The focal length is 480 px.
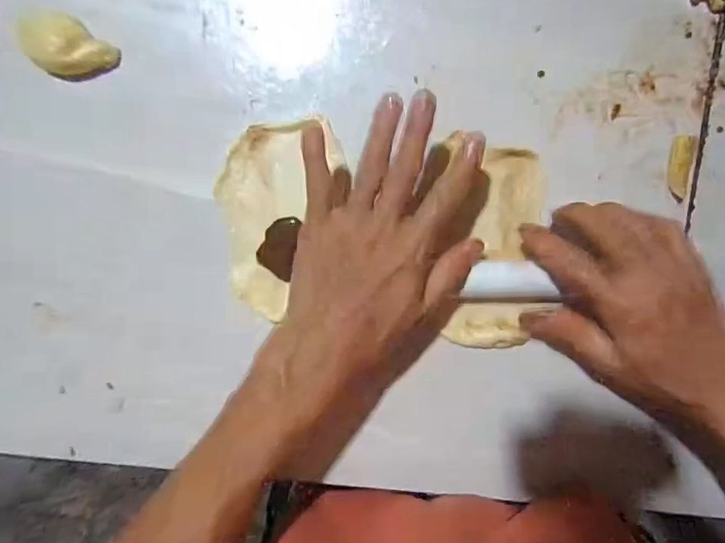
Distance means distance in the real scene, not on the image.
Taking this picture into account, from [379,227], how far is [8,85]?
10.64 inches

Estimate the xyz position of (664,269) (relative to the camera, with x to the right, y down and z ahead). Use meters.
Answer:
(0.181, -0.001, 0.267)

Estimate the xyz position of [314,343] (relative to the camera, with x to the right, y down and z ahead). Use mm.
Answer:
(-24, 40, 281)

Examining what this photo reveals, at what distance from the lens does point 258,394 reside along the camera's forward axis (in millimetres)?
279

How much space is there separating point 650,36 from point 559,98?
0.266ft

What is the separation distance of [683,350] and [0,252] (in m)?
0.455

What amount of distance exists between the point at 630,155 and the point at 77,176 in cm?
39.6

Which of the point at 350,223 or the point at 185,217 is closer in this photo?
the point at 350,223

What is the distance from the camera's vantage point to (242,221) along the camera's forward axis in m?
0.352

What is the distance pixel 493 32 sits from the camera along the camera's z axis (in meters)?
0.327

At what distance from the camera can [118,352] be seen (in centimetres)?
38.2

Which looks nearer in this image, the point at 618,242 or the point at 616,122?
the point at 618,242

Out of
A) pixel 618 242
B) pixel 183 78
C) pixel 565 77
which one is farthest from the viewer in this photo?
pixel 183 78

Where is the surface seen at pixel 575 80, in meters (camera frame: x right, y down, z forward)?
(0.155, -0.139, 0.323)

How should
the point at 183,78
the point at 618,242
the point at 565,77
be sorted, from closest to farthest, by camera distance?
the point at 618,242 < the point at 565,77 < the point at 183,78

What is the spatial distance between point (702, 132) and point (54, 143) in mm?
462

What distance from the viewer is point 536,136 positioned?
1.079ft

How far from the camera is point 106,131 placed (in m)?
0.362

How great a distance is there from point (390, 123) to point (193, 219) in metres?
0.185

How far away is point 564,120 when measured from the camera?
1.070ft

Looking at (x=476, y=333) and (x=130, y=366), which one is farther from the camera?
(x=130, y=366)

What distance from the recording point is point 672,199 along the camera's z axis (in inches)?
12.77

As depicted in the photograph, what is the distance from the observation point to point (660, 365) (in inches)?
10.63
